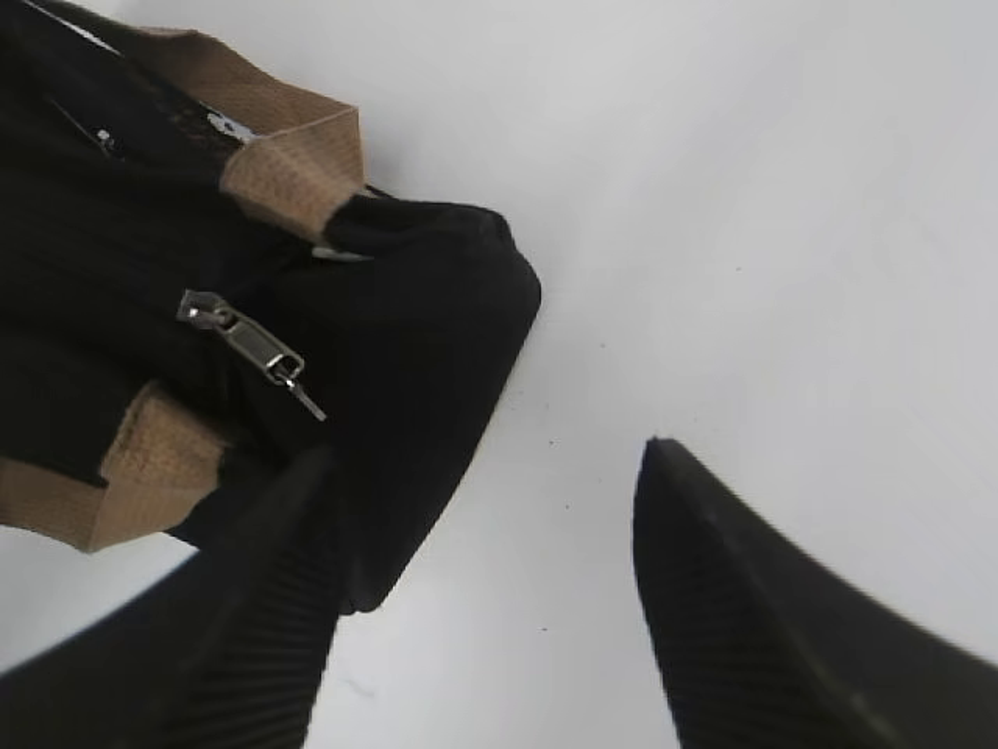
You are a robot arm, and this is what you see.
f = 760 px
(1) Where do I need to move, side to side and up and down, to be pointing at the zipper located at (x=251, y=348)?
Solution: 0.053 m left and 0.002 m up.
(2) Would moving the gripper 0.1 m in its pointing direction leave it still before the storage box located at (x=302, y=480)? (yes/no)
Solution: Not found.
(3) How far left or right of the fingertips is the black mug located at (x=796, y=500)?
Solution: Black mug not visible.
